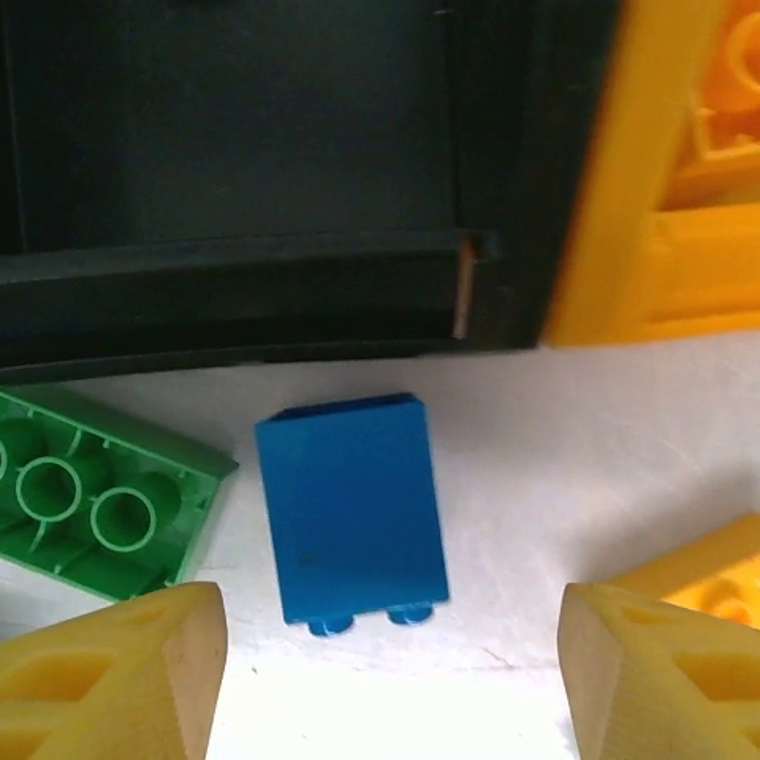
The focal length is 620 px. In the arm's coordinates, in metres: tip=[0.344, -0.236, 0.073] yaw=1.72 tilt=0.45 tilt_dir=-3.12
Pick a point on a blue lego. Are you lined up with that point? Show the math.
Blue lego: at (345, 466)
Where the gripper would land: (384, 570)
Error right in the image ≈ -0.007 m
Error up in the image ≈ 0.019 m
Image right, in the arm's axes = (cos(yaw), sin(yaw)) = (cos(1.72), sin(1.72)) = (-0.149, 0.989)
Image up, in the arm's axes = (-sin(yaw), cos(yaw)) = (-0.989, -0.149)
Move = error right × image right + error up × image up = -0.007 × (-0.149, 0.989) + 0.019 × (-0.989, -0.149) = (-0.018, -0.010) m
Target = tip + move = (0.344, -0.236) + (-0.018, -0.010) = (0.326, -0.246) m
Length of the move = √((-0.018)² + (-0.010)²) = 0.021 m
Lined up (within 0.02 m)? 0.021 ≥ 0.02, so no
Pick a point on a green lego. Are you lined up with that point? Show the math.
Green lego: at (72, 490)
Where the gripper would land: (384, 570)
Error right in the image ≈ -0.064 m
Error up in the image ≈ 0.013 m
Image right, in the arm's axes = (cos(yaw), sin(yaw)) = (cos(1.72), sin(1.72)) = (-0.149, 0.989)
Image up, in the arm's axes = (-sin(yaw), cos(yaw)) = (-0.989, -0.149)
Move = error right × image right + error up × image up = -0.064 × (-0.149, 0.989) + 0.013 × (-0.989, -0.149) = (-0.003, -0.065) m
Target = tip + move = (0.344, -0.236) + (-0.003, -0.065) = (0.341, -0.301) m
Length of the move = √((-0.003)² + (-0.065)²) = 0.065 m
Lined up (within 0.02 m)? 0.065 ≥ 0.02, so no
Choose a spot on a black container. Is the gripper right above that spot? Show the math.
Black container: at (141, 186)
Where the gripper would land: (384, 570)
Error right in the image ≈ -0.053 m
Error up in the image ≈ 0.079 m
Image right, in the arm's axes = (cos(yaw), sin(yaw)) = (cos(1.72), sin(1.72)) = (-0.149, 0.989)
Image up, in the arm's axes = (-sin(yaw), cos(yaw)) = (-0.989, -0.149)
Move = error right × image right + error up × image up = -0.053 × (-0.149, 0.989) + 0.079 × (-0.989, -0.149) = (-0.070, -0.064) m
Target = tip + move = (0.344, -0.236) + (-0.070, -0.064) = (0.274, -0.300) m
Length of the move = √((-0.070)² + (-0.064)²) = 0.095 m
Lined up (within 0.02 m)? 0.095 ≥ 0.02, so no
